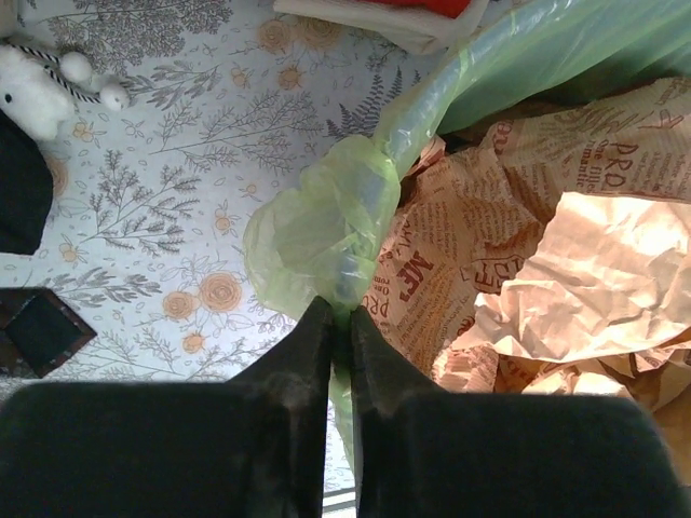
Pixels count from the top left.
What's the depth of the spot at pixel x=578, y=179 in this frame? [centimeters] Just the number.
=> 17.8
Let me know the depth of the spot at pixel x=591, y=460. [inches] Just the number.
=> 1.3
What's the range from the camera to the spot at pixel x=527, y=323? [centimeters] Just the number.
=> 16.3
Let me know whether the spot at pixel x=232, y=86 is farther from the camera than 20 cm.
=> yes
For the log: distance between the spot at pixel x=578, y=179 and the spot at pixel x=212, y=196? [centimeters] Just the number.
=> 29.5
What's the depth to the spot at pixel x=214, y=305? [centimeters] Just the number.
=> 39.1
